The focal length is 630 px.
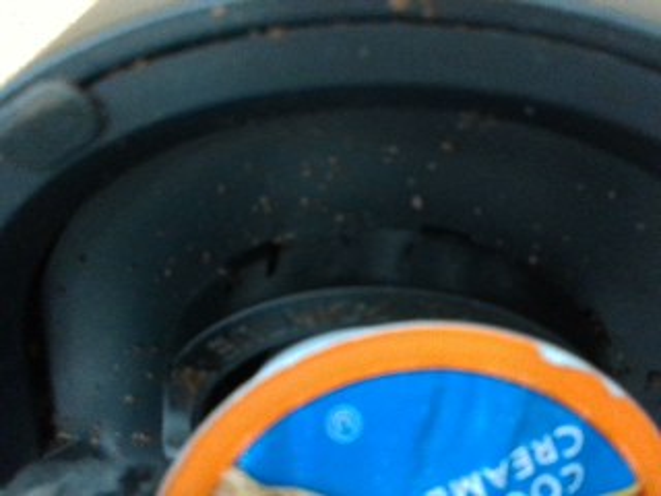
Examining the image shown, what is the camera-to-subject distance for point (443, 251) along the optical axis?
69 millimetres

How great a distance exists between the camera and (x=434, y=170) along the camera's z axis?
0.210 feet

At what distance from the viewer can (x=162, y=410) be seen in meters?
0.09

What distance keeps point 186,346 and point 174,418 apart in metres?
0.01

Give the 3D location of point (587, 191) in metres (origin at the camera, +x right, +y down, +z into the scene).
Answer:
(0.025, -0.006, 0.063)

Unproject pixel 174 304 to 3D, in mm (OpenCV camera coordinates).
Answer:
(-21, 7, 80)

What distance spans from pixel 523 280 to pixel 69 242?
51 mm

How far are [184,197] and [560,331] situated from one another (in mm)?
43

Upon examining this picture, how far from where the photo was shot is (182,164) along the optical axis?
6.4 cm

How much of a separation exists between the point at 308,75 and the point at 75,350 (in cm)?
5.7

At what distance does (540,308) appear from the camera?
6.8 cm

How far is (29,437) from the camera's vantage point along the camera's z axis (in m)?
0.09

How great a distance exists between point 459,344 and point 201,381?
0.104 ft

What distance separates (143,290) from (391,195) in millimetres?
34

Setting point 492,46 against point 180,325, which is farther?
point 180,325

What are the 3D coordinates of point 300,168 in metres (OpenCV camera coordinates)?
(-0.004, -0.008, 0.065)

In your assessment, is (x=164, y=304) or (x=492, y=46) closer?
(x=492, y=46)

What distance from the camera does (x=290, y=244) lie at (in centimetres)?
7.2

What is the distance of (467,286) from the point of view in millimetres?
66

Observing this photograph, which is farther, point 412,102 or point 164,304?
point 164,304

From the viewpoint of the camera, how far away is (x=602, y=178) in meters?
0.06
